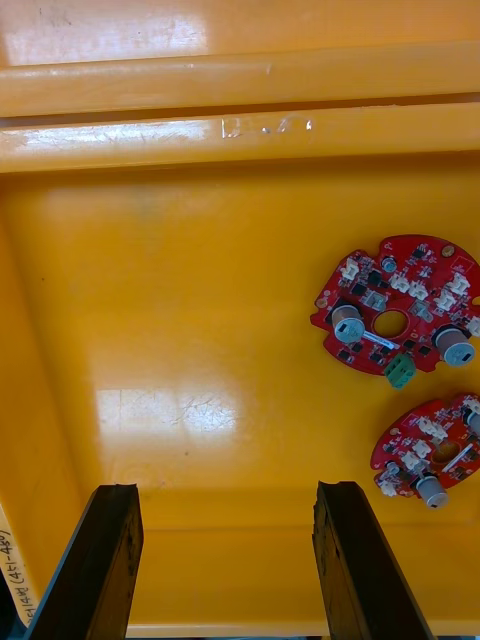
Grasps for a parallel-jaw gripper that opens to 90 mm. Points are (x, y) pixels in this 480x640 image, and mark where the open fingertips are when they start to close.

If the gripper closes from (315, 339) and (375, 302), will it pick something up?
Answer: Yes

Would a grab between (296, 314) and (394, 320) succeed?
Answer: Yes

